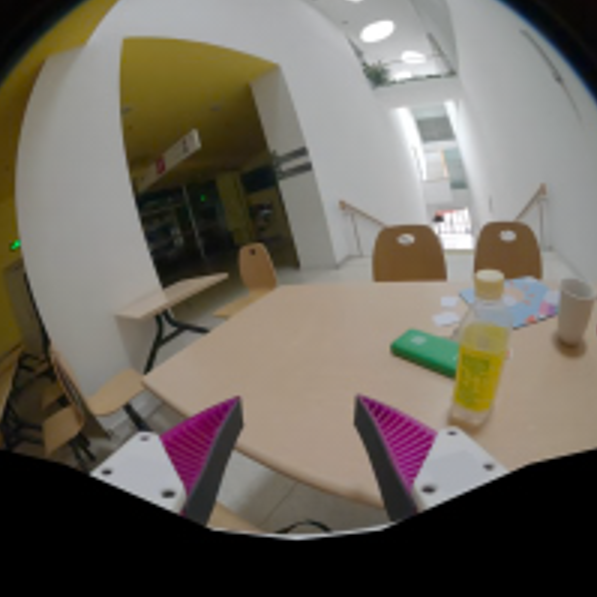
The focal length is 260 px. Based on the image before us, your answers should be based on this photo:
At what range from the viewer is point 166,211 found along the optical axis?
22.755 feet

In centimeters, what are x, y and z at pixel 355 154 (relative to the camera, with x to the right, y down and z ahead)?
(99.1, -250.7, 400.5)

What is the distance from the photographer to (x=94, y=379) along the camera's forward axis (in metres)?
1.171

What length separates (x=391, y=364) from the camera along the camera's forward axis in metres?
0.388

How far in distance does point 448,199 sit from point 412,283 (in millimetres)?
7735

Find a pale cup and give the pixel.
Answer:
(577,307)

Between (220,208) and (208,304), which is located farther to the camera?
(220,208)

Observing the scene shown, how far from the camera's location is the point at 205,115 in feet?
11.390

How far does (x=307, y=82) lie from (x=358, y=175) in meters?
1.848

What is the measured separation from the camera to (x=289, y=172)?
3.330 m

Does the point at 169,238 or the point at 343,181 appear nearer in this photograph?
the point at 343,181

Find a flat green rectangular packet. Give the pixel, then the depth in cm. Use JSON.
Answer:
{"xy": [424, 349], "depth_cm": 37.0}

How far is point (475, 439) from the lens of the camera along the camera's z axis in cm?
20.7

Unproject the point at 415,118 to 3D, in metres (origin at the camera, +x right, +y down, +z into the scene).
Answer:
(3.507, -5.411, 5.860)

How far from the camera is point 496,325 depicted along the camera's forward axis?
0.622 feet

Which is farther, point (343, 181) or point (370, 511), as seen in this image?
point (343, 181)

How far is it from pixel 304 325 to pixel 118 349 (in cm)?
137.1

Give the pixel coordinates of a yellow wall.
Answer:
[67,43]

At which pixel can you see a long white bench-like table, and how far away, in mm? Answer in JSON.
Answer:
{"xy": [178, 295], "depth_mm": 1278}

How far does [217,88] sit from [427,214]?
7014mm

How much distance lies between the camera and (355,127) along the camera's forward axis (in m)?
4.112
